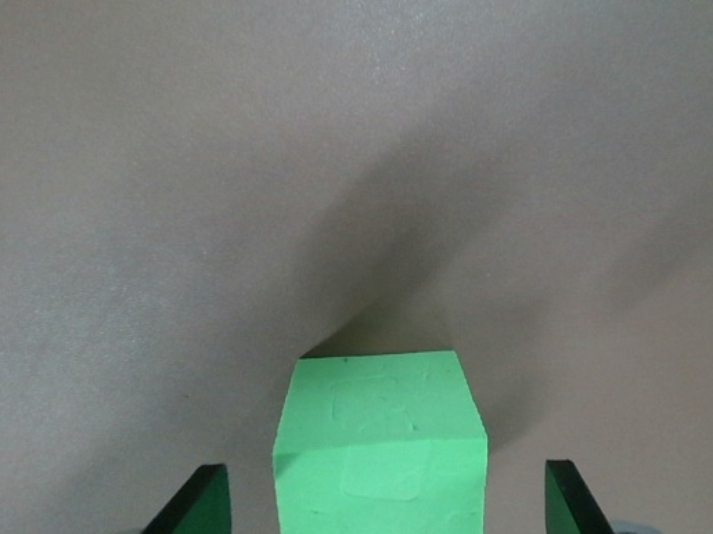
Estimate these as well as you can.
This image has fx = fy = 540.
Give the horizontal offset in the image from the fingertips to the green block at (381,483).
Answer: Left: 0.1 cm.
